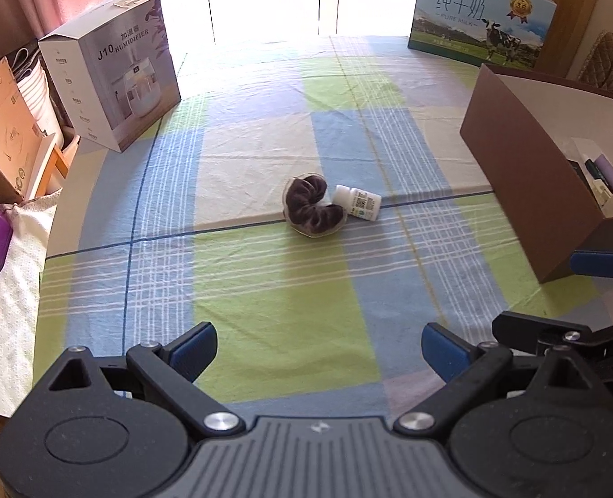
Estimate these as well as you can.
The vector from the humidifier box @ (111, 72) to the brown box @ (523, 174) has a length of 47.5 cm.
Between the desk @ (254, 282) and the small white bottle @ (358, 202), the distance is 12.2 cm.
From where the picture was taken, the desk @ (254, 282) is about 29.3 cm away.
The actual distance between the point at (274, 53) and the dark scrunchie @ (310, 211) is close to 38.9 cm.
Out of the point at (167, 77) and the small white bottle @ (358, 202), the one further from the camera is the point at (167, 77).
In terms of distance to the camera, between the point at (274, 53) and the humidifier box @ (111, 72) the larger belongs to the point at (274, 53).
